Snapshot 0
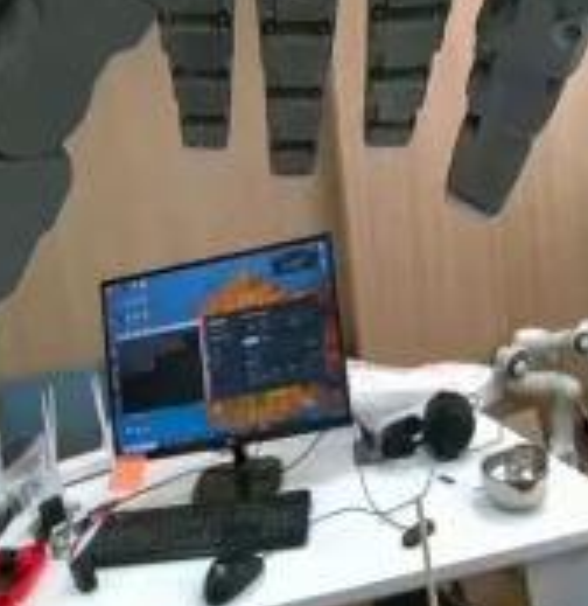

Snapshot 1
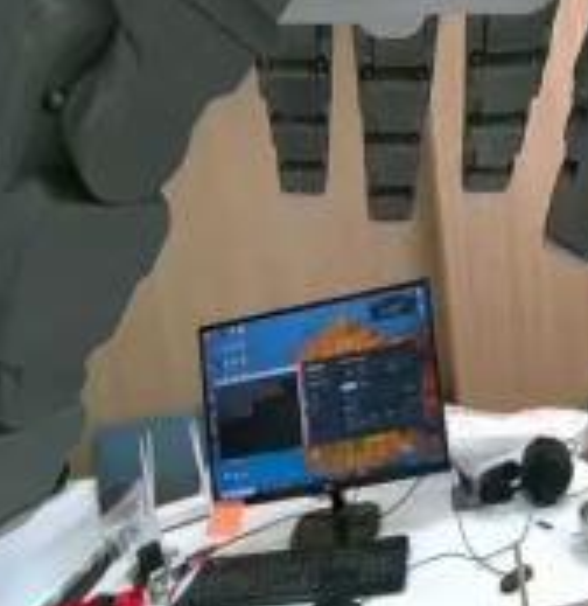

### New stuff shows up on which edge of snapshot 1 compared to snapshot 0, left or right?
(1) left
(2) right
(1)

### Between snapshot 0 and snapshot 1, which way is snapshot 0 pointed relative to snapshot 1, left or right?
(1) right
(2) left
(1)

